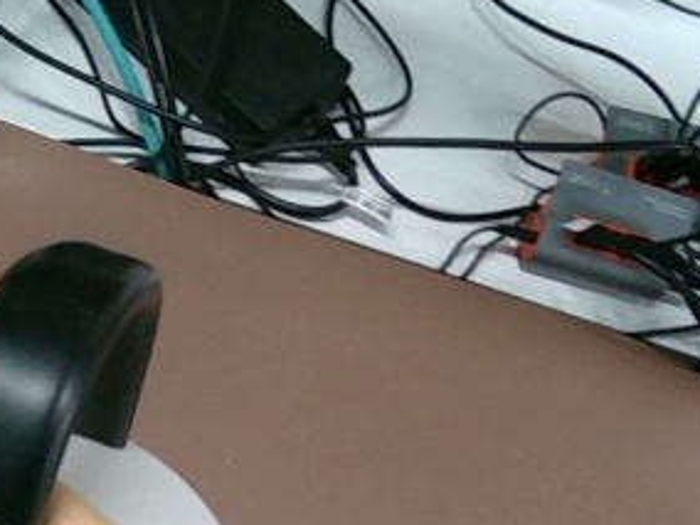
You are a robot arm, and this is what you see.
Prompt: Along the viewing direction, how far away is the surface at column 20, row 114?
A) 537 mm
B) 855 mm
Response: A

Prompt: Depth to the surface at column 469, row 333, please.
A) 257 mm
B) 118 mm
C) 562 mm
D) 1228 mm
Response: C

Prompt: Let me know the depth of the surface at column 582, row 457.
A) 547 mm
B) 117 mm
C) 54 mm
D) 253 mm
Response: A

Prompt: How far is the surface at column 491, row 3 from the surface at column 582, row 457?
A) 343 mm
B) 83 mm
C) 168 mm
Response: A

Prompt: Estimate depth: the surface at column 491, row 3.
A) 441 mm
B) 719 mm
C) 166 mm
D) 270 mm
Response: B

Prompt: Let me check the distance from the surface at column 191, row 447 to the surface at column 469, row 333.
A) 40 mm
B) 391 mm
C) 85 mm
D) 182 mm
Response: D

